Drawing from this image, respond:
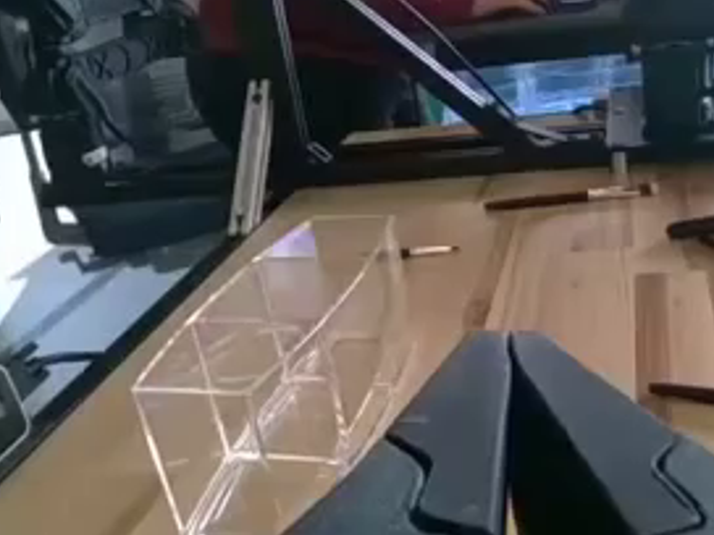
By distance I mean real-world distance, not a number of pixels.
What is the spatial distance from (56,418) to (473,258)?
287mm

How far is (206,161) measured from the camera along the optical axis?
935 millimetres

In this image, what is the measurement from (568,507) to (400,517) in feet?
0.068

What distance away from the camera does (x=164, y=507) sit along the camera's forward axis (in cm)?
41.0

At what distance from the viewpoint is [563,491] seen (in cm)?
7.7

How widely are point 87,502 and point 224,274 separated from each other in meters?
0.276

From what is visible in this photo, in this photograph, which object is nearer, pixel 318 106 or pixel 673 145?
pixel 673 145

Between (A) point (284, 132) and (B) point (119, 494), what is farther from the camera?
(A) point (284, 132)

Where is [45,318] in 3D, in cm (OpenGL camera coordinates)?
(-102.3, -16.5, -294.4)

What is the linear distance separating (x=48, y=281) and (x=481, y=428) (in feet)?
10.982

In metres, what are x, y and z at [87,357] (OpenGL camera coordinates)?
(-0.164, -0.055, -0.547)

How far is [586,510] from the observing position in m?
0.070

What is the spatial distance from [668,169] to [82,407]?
19.23 inches

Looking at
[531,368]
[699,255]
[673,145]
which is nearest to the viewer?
[531,368]

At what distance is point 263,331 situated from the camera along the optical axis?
1.853 ft

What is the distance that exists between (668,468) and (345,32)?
2.686 feet

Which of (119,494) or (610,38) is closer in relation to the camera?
(119,494)

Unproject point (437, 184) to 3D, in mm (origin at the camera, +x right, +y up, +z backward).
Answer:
(74, 75, -767)

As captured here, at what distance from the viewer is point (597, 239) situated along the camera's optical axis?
0.593m

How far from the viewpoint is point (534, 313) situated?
0.514 metres

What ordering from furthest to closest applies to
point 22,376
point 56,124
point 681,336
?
1. point 56,124
2. point 22,376
3. point 681,336

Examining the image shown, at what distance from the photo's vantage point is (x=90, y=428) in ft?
1.593

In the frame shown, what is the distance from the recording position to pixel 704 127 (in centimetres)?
70.1
